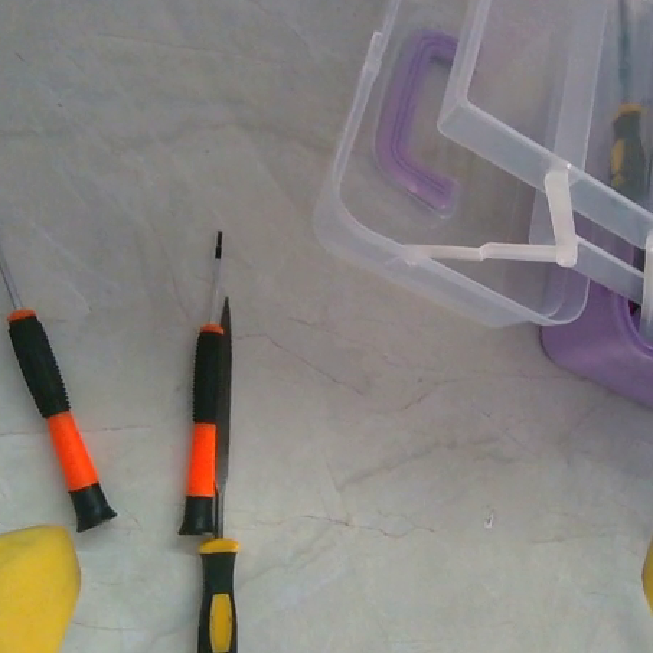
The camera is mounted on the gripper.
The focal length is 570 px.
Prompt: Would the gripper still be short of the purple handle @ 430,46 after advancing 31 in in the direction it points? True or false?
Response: False

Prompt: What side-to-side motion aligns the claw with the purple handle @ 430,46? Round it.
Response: Right: 2 in

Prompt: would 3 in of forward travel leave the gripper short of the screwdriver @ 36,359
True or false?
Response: True

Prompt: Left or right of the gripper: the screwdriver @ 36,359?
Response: Left

